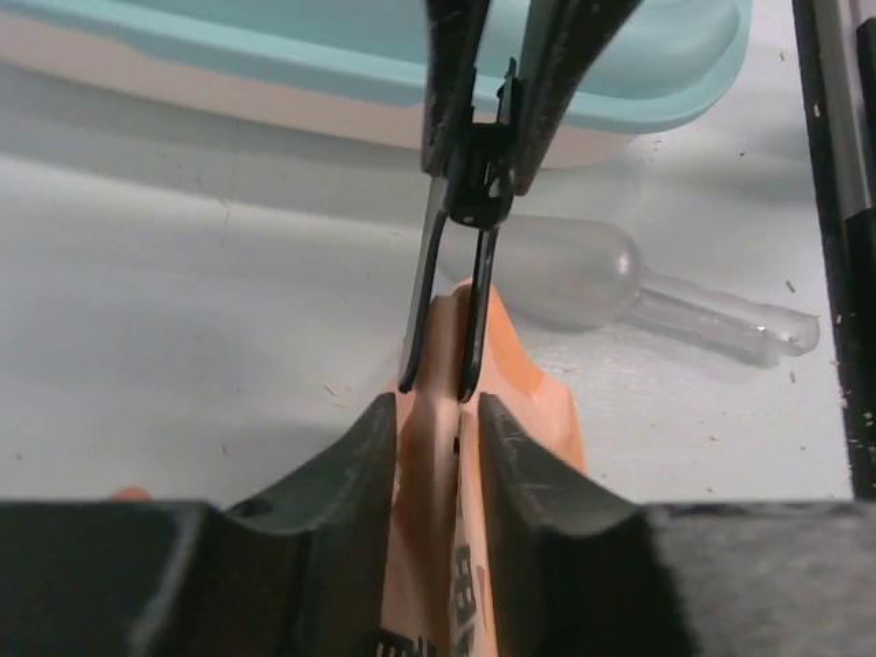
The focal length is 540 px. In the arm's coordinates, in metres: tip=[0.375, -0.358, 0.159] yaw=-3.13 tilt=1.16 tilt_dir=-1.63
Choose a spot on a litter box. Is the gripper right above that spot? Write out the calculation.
Litter box: at (333, 67)
Where the gripper would land: (435, 396)
Error right in the image ≈ -0.037 m
Error up in the image ≈ 0.151 m
Image right, in the arm's axes = (cos(yaw), sin(yaw)) = (cos(-3.13), sin(-3.13)) = (-1.000, -0.012)
Image up, in the arm's axes = (-sin(yaw), cos(yaw)) = (0.012, -1.000)
Move = error right · image right + error up · image up = -0.037 · (-1.000, -0.012) + 0.151 · (0.012, -1.000) = (0.039, -0.151) m
New position = tip + move = (0.375, -0.358) + (0.039, -0.151) = (0.414, -0.509) m
Distance to move = √(0.039² + (-0.151)²) = 0.156 m
Lined up (within 0.02 m)? 0.156 ≥ 0.02, so no
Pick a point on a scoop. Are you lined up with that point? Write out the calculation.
Scoop: at (570, 274)
Where the gripper would land: (435, 396)
Error right in the image ≈ 0.095 m
Error up in the image ≈ 0.090 m
Image right, in the arm's axes = (cos(yaw), sin(yaw)) = (cos(-3.13), sin(-3.13)) = (-1.000, -0.012)
Image up, in the arm's axes = (-sin(yaw), cos(yaw)) = (0.012, -1.000)
Move = error right · image right + error up · image up = 0.095 · (-1.000, -0.012) + 0.090 · (0.012, -1.000) = (-0.094, -0.091) m
New position = tip + move = (0.375, -0.358) + (-0.094, -0.091) = (0.281, -0.449) m
Distance to move = √((-0.094)² + (-0.091)²) = 0.131 m
Lined up (within 0.02 m)? 0.131 ≥ 0.02, so no
